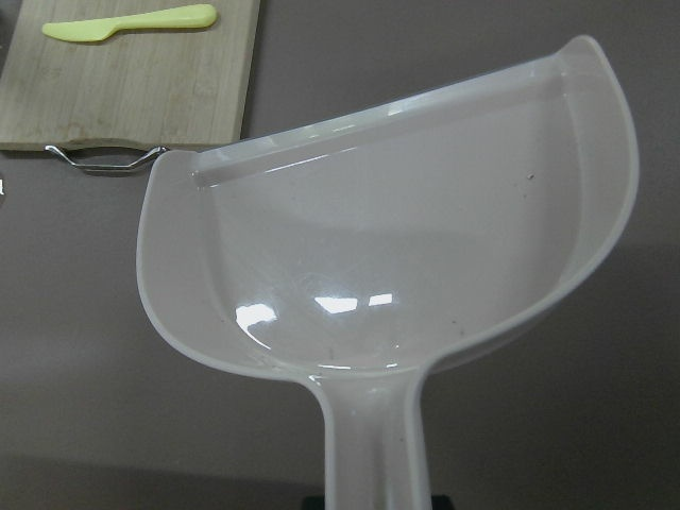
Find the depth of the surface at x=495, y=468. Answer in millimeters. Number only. 345
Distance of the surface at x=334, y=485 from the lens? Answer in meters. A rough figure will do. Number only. 0.14
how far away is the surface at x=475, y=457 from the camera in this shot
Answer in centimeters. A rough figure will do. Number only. 35
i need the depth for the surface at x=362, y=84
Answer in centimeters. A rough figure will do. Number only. 43
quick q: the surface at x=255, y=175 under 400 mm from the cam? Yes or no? Yes.
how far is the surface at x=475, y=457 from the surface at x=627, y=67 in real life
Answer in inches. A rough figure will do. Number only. 13
